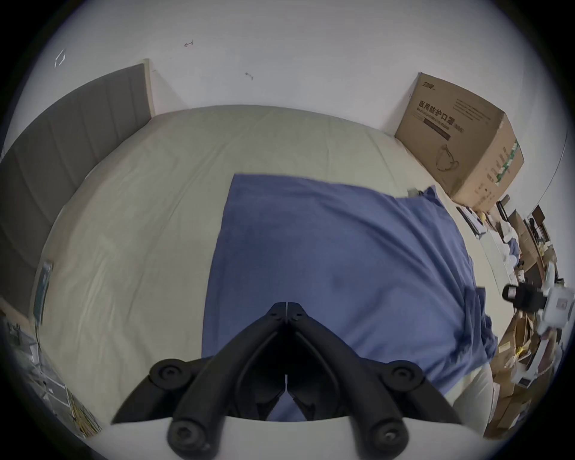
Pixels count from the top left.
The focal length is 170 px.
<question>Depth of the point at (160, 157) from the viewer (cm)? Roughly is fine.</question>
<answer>Looks like 36cm.</answer>
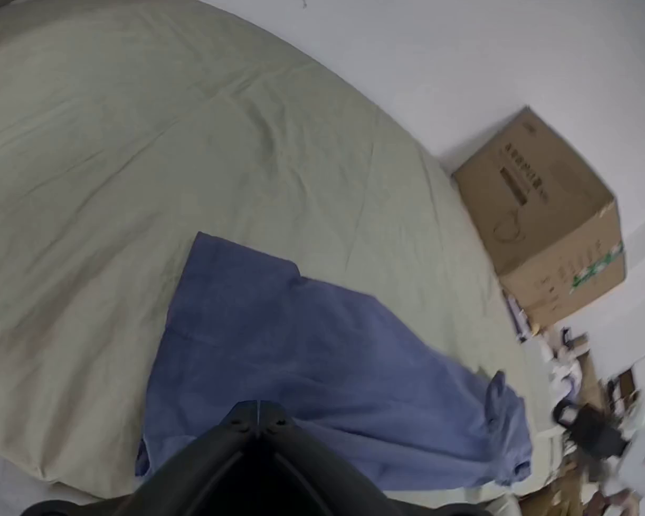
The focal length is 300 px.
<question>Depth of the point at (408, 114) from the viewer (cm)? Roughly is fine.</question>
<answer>Looks like 110cm.</answer>
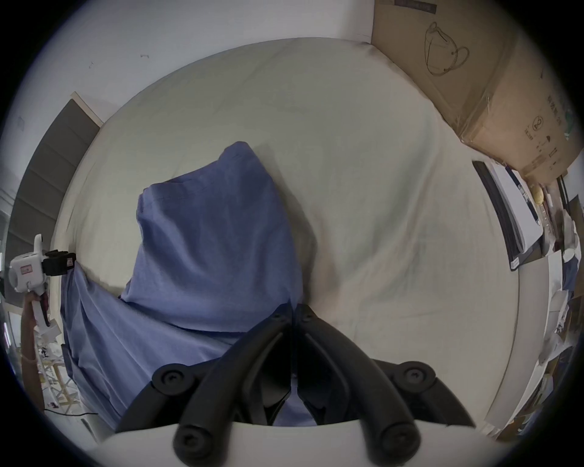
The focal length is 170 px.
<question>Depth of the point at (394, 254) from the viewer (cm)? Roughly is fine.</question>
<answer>Looks like 13cm.</answer>
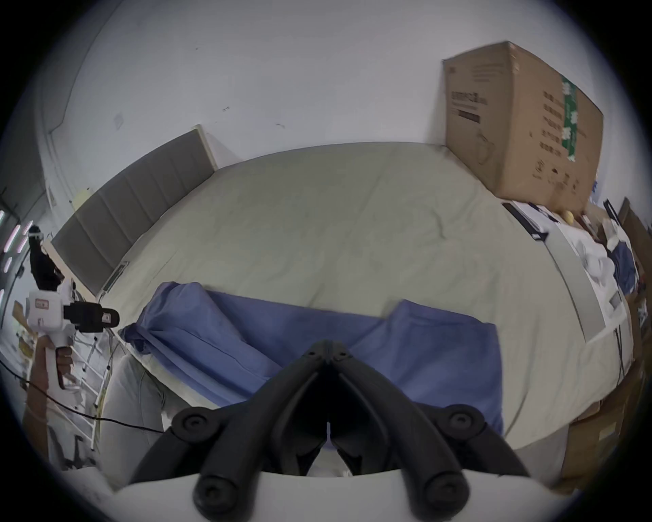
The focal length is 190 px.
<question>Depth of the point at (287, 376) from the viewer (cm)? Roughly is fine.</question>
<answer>Looks like 7cm.</answer>
